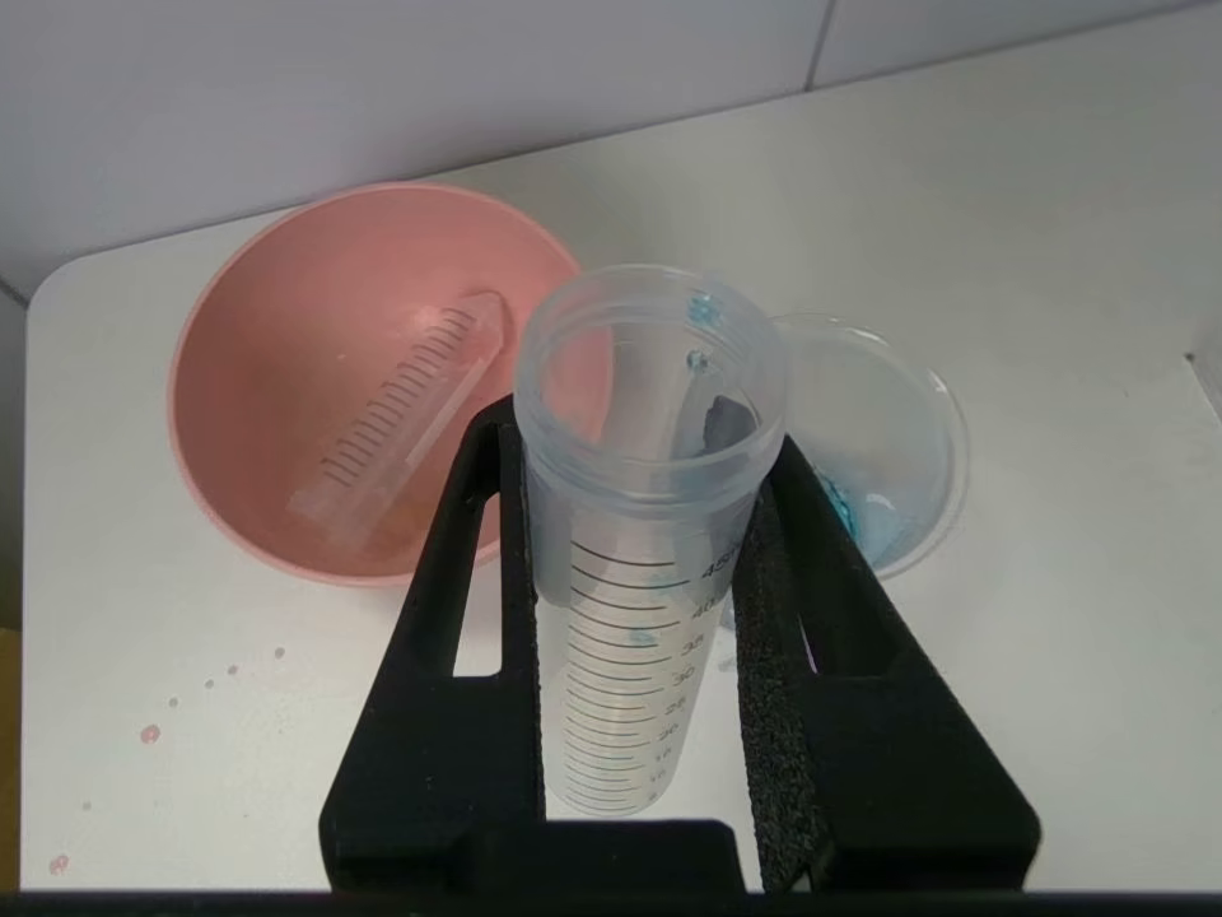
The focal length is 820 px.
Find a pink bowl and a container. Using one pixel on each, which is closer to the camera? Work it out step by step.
Pink bowl: at (290, 345), depth ≈ 32.3 cm
Container: at (619, 473), depth ≈ 9.7 cm
Comparison: 9.7 < 32.3
Closer to the camera: container
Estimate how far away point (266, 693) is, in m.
0.321
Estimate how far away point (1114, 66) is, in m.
0.394
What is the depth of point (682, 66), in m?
0.372
